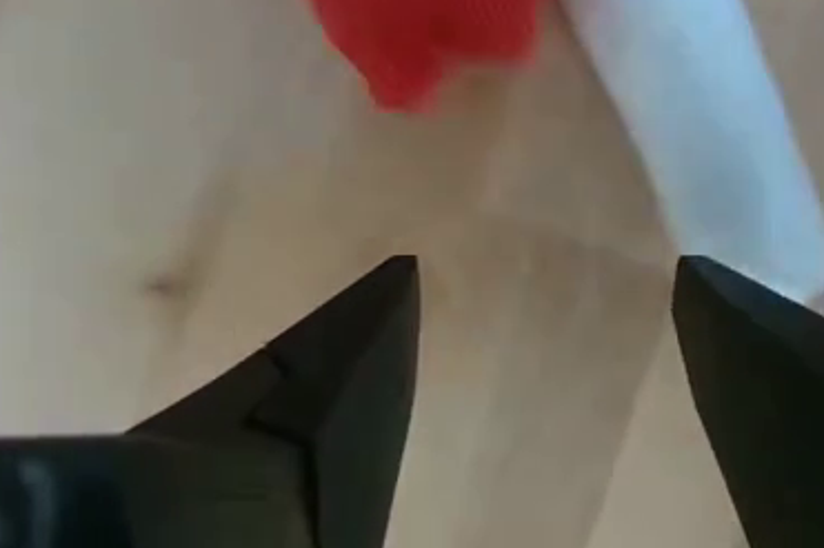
**Sideways move to line up with the white tube @ (711, 76), please. (in centimeters)**
right: 2.8 cm

**how far forward must the claw go to be level with the white tube @ (711, 76)
(in centimeters)**
3.3 cm

